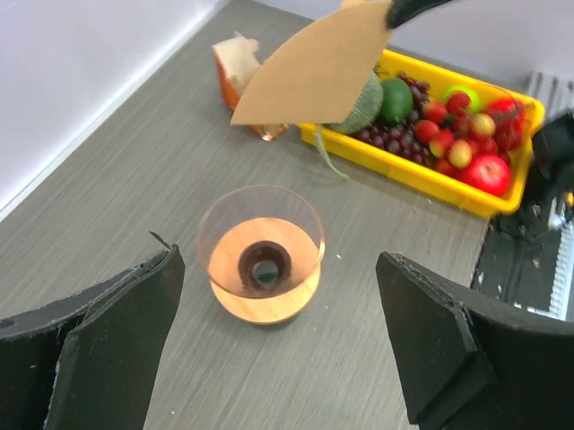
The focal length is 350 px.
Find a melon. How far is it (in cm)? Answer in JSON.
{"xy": [365, 109], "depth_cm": 53.2}
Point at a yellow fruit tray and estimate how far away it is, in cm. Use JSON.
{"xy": [445, 188], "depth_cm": 54.6}
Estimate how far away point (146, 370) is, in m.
0.114
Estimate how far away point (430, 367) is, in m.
0.100
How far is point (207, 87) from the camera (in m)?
0.714
